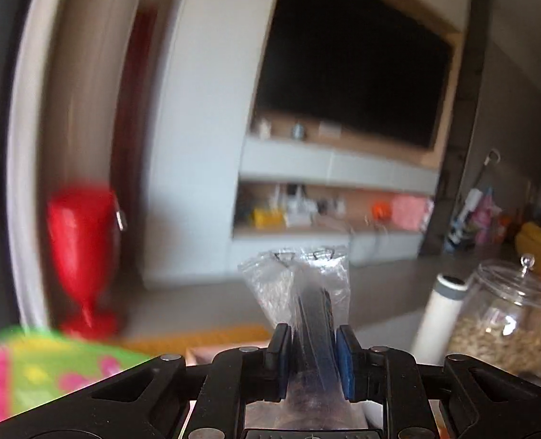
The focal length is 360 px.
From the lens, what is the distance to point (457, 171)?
2862 millimetres

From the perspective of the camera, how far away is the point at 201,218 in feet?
5.781

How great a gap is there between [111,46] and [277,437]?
146.1 centimetres

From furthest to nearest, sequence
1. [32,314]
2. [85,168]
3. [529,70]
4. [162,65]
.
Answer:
[529,70], [162,65], [85,168], [32,314]

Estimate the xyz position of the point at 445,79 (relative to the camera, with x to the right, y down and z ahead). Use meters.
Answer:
(1.351, -1.146, 2.441)

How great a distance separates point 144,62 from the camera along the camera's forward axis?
63.60 inches

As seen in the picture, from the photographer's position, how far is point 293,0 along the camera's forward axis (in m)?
1.668

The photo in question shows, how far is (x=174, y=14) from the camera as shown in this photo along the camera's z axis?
142.9cm

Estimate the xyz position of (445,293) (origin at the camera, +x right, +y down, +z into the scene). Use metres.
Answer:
(0.323, 0.135, 0.593)

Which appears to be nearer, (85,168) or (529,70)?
(85,168)

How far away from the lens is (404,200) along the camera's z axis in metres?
2.713

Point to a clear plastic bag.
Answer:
[305,286]

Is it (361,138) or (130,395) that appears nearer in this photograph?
(130,395)

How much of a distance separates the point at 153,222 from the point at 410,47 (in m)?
2.032

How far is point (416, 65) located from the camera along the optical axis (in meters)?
2.264

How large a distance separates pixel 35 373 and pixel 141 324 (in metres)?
1.125

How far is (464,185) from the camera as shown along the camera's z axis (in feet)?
9.972

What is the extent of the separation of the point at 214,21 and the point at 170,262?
1.192 meters
